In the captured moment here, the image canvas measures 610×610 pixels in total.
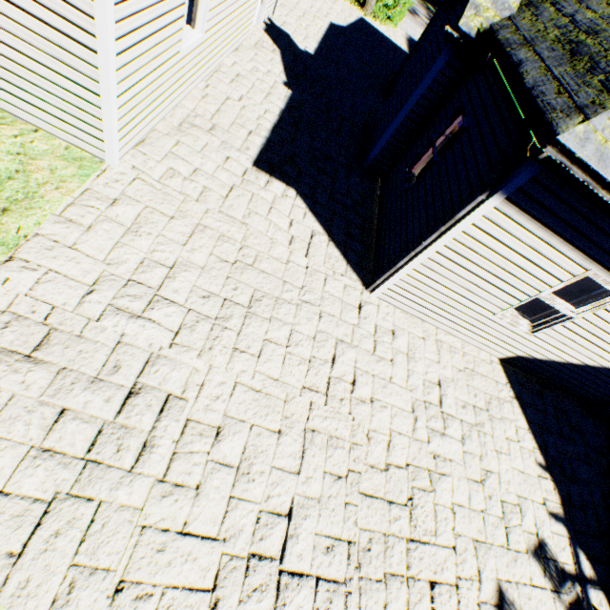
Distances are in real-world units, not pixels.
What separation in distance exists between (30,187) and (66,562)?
4.28 m

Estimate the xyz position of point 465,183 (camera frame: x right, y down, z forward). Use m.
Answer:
(2.43, -1.84, 4.62)

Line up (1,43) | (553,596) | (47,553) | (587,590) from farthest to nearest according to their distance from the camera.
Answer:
(587,590)
(553,596)
(1,43)
(47,553)

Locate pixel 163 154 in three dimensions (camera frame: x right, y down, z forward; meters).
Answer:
(-2.44, -2.59, 5.25)

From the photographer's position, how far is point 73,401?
10.4 ft

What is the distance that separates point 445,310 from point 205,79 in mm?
7199

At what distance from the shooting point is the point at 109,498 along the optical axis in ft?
9.63

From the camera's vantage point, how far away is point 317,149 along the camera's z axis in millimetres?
7586

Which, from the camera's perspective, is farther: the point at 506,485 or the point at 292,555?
the point at 506,485

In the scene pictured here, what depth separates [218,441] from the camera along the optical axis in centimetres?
359

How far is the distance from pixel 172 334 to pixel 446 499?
466 centimetres

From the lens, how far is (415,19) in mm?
21094

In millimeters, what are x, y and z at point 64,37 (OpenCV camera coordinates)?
(-2709, -3010, 3434)

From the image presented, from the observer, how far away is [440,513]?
4453 mm

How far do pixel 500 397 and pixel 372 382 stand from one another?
3274mm

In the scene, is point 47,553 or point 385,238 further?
point 385,238

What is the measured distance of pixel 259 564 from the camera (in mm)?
3221

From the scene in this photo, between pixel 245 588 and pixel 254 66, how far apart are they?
34.4ft

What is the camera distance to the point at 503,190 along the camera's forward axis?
3834 mm

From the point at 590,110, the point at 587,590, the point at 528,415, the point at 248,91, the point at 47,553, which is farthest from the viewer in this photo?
the point at 248,91

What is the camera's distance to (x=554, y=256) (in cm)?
449

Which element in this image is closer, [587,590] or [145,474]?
[145,474]

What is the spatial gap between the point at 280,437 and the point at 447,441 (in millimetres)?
3018
